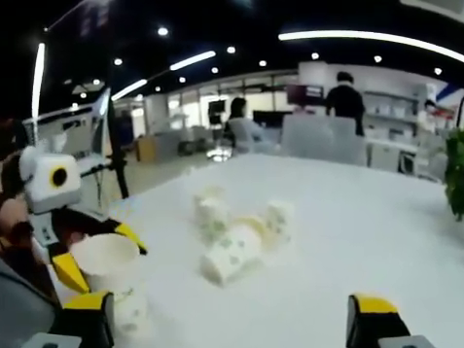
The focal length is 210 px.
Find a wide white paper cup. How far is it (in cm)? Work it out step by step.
Position in the image: (240, 246)
Edges: (221, 237), (249, 264)
Size in pixels = √((249 - 221)² + (264 - 237)²) = 39 px
Real size ≈ 5.9 cm
Distance from the camera = focal length × real size / size in pixels = 210 × 5.9 / 39 = 31.8 cm
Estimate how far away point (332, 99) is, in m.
1.977
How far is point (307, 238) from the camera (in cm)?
38.8
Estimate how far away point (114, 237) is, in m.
0.203
